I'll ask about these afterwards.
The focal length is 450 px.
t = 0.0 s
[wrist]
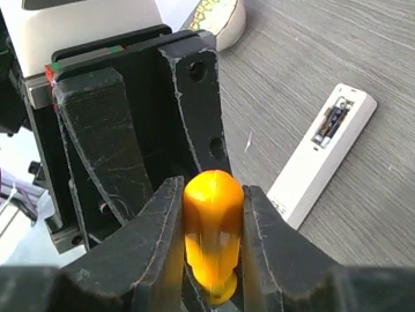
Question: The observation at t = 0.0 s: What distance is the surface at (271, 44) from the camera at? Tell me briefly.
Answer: Approximately 20.1 inches.

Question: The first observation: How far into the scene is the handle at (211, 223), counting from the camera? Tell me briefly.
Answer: 5.0 inches from the camera.

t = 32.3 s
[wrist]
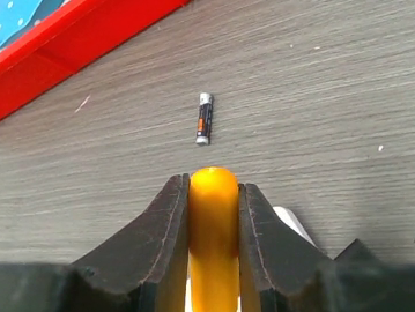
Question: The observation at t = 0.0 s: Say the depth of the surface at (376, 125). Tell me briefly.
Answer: Maybe 14.2 inches.

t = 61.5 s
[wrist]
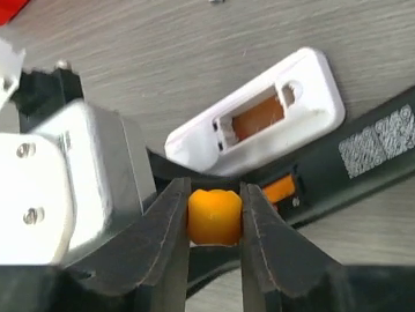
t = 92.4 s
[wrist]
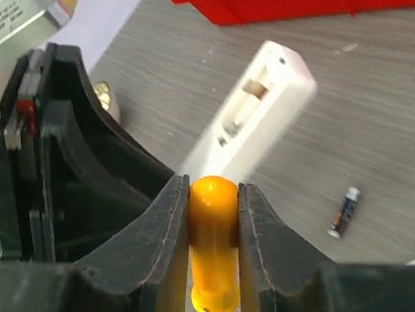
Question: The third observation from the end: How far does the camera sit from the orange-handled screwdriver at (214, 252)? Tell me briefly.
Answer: It's 5.4 inches away.

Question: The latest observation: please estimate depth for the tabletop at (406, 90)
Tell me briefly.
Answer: The depth is 14.5 inches.

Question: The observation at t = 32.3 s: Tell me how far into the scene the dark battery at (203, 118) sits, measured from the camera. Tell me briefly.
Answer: Its depth is about 13.8 inches.

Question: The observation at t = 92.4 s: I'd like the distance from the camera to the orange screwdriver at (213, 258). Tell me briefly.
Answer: 5.4 inches or so.

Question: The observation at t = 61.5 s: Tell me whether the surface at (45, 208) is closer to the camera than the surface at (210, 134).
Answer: Yes

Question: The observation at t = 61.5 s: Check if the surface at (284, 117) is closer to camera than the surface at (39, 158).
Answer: No

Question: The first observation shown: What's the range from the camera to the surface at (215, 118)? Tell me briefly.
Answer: I'd estimate 7.2 inches.

